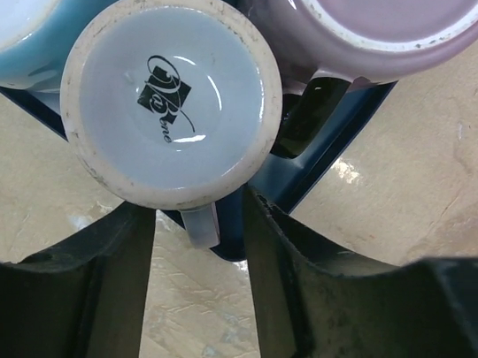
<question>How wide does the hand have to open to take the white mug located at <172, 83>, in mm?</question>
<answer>66</answer>
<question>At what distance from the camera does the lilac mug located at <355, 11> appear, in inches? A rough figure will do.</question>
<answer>4</answer>
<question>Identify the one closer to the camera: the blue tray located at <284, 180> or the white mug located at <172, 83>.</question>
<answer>white mug</answer>
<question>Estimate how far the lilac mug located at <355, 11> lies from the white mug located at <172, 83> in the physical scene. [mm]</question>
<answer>61</answer>
